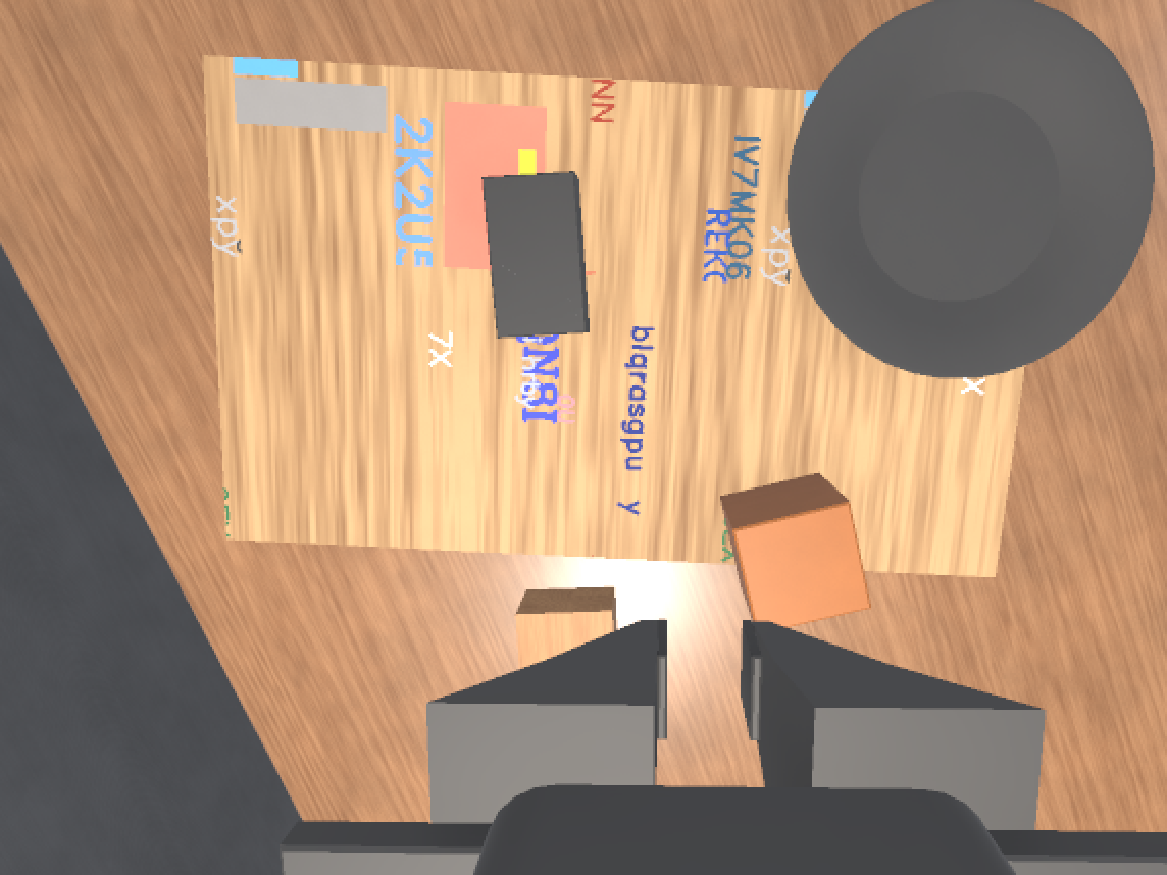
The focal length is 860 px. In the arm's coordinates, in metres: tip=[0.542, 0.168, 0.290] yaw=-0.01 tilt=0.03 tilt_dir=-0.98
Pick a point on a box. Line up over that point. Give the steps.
Box: pixel (537, 253)
Where the gripper would land: (669, 440)
Offset right in the image: about -0.067 m
Offset up in the image: about 0.097 m
Image right, in the arm's axes = (cos(yaw), sin(yaw)) = (cos(-0.01), sin(-0.01)) = (1.000, -0.010)
Image up, in the arm's axes = (-sin(yaw), cos(yaw)) = (0.010, 1.000)
Move = offset right * image right + offset up * image up = -0.067 * (1.000, -0.010) + 0.097 * (0.010, 1.000) = (-0.066, 0.098) m
Goal = tip + move = (0.542, 0.168) + (-0.066, 0.098) = (0.476, 0.266) m
Length of the move = sqrt((-0.066)^2 + 0.098^2) = 0.118 m
Lined up already (within 0.02 m)? 0.118 >= 0.02, so no
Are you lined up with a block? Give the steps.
Block: pixel (796, 551)
Where the gripper would land: (669, 440)
Offset right in the image: about 0.058 m
Offset up in the image: about -0.042 m
Image right, in the arm's axes = (cos(yaw), sin(yaw)) = (cos(-0.01), sin(-0.01)) = (1.000, -0.010)
Image up, in the arm's axes = (-sin(yaw), cos(yaw)) = (0.010, 1.000)
Move = offset right * image right + offset up * image up = 0.058 * (1.000, -0.010) + (-0.042) * (0.010, 1.000) = (0.058, -0.043) m
Goal = tip + move = (0.542, 0.168) + (0.058, -0.043) = (0.600, 0.125) m
Length of the move = sqrt(0.058^2 + (-0.043)^2) = 0.072 m
Lined up (within 0.02 m)? 0.072 >= 0.02, so no
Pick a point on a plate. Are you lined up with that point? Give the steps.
Plate: pixel (970, 186)
Where the gripper would land: (669, 440)
Offset right in the image: about 0.155 m
Offset up in the image: about 0.134 m
Image right, in the arm's axes = (cos(yaw), sin(yaw)) = (cos(-0.01), sin(-0.01)) = (1.000, -0.010)
Image up, in the arm's axes = (-sin(yaw), cos(yaw)) = (0.010, 1.000)
Move = offset right * image right + offset up * image up = 0.155 * (1.000, -0.010) + 0.134 * (0.010, 1.000) = (0.156, 0.132) m
Goal = tip + move = (0.542, 0.168) + (0.156, 0.132) = (0.698, 0.300) m
Length of the move = sqrt(0.156^2 + 0.132^2) = 0.204 m
Lined up (within 0.02 m)? 0.204 >= 0.02, so no
